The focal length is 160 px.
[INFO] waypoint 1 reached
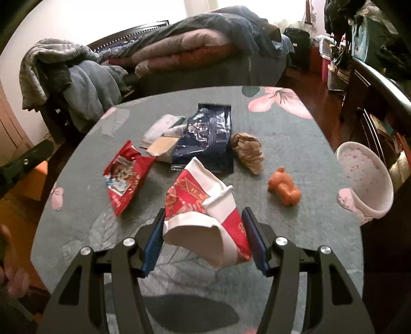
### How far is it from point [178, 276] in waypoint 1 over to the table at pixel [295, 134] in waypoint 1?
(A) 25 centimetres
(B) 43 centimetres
(A)

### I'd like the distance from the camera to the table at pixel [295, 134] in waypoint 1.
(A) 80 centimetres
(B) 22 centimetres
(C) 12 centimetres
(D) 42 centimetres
(B)

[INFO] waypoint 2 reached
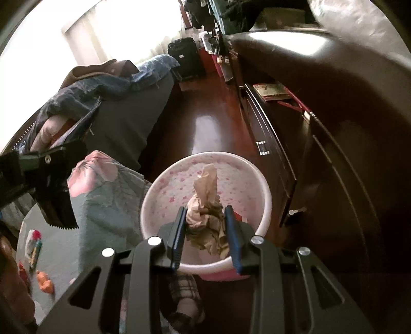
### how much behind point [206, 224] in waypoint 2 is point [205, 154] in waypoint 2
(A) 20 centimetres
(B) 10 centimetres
(A)

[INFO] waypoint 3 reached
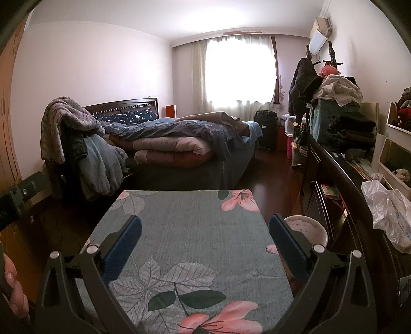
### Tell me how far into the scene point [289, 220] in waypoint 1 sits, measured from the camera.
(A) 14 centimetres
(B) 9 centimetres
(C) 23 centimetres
(A)

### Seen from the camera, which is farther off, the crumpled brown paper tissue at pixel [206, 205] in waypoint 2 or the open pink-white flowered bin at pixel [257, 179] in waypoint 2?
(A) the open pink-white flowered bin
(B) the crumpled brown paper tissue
(A)

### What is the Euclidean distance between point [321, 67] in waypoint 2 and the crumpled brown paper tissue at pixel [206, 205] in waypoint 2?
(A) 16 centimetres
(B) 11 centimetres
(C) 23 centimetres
(A)

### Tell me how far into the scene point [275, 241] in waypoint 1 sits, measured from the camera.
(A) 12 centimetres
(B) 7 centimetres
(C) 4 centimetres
(B)

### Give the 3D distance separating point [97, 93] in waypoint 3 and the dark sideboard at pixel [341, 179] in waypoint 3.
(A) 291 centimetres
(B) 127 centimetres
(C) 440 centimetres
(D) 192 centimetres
(A)

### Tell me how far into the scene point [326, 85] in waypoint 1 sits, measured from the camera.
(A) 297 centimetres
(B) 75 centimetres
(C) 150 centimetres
(C)

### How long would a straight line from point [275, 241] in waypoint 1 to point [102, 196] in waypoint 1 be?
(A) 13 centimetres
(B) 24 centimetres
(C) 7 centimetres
(B)

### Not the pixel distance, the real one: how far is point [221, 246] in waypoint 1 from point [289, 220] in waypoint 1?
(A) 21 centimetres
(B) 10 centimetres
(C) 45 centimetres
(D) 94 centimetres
(B)

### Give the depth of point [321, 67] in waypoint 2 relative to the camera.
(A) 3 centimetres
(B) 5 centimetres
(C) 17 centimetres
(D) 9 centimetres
(D)

